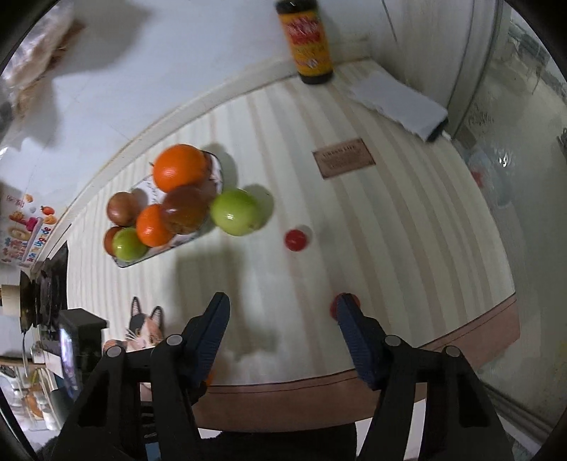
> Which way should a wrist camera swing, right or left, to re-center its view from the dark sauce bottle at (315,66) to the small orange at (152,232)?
left
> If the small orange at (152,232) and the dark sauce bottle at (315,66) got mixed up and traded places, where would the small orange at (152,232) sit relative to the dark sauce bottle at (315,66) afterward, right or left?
right
